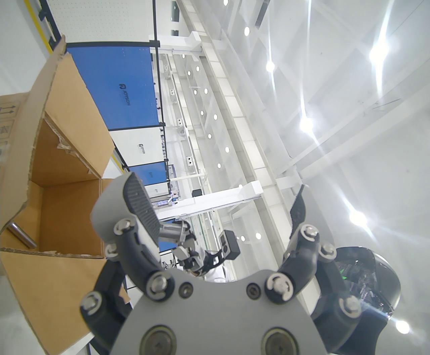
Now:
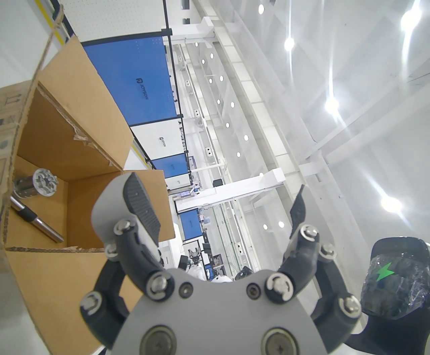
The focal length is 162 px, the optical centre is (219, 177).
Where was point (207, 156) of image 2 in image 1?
[188, 165]
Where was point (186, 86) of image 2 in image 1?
[171, 94]
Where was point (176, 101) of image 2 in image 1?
[159, 108]
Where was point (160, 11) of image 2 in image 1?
[149, 23]
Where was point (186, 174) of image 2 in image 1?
[165, 183]
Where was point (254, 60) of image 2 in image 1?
[238, 78]
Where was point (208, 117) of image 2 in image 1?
[191, 126]
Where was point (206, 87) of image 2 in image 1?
[191, 98]
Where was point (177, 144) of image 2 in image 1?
[157, 152]
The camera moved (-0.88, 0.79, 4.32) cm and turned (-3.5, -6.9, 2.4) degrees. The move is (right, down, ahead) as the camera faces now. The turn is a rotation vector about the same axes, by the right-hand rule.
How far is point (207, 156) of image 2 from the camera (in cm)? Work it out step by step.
Same point in image 1: (188, 165)
Lens distortion: small
With the camera's turn undone = (188, 165) rotated by (3.5, 6.9, -2.4) degrees = (207, 156)
Disparity in x = 207 - 207 = 0 px, too small to triangulate
Depth by eye: about 698.3 cm
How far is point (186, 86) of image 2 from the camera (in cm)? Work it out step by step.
Same point in image 1: (171, 94)
Lens distortion: small
With the camera's turn undone = (171, 94) rotated by (3.5, 6.9, -2.4) degrees = (187, 86)
Disparity in x = 187 - 186 = 1 px, too small to triangulate
Depth by eye: about 722.0 cm
